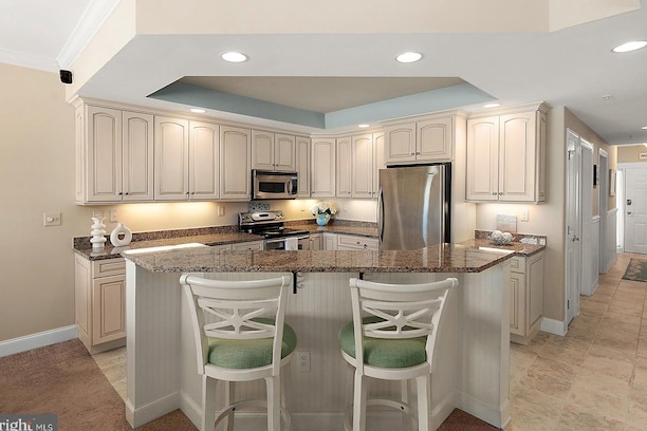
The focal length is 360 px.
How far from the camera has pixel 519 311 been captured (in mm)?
3454

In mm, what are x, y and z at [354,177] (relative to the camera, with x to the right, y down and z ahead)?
(434, -523, 5033)

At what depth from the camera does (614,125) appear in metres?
4.65

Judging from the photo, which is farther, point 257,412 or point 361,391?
point 257,412

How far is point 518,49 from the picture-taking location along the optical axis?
2182 millimetres

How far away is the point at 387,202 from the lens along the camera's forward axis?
4255 mm

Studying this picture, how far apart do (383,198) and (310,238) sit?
46.5 inches

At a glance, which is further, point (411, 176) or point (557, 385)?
point (411, 176)

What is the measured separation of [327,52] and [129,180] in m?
2.46

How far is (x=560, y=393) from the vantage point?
8.67ft

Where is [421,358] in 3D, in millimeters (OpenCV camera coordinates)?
(448, 656, 1665)

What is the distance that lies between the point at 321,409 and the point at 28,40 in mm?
3640

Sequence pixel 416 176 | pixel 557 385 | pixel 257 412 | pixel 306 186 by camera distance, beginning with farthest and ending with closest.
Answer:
pixel 306 186 → pixel 416 176 → pixel 557 385 → pixel 257 412

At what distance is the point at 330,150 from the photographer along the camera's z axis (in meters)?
5.24

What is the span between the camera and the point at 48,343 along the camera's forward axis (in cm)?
344

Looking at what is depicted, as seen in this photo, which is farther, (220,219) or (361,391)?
(220,219)

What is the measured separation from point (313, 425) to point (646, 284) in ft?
20.0

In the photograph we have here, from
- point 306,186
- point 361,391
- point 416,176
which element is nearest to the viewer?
point 361,391

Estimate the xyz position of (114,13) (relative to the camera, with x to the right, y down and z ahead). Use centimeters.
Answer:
(-129, -126, 223)

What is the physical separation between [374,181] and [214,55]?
295cm

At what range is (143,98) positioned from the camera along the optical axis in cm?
333

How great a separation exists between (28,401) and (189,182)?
7.57ft

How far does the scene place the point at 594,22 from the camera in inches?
73.5
